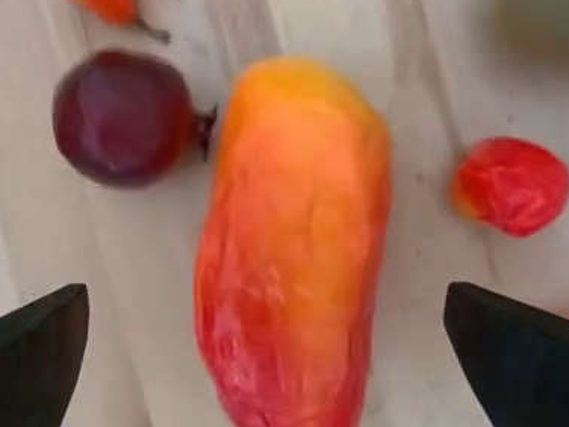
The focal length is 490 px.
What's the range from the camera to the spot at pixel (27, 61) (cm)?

Maybe 19.3 centimeters.

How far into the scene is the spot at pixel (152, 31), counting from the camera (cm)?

About 18.3 centimeters from the camera.

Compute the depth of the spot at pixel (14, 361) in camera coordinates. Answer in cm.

Approximately 7.0 centimeters.

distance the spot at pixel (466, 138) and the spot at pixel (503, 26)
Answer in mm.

About 36 millimeters apart.

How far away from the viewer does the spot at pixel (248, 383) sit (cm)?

The spot at pixel (248, 383) sits about 13.4 centimeters away.

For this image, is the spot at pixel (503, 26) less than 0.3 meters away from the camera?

yes

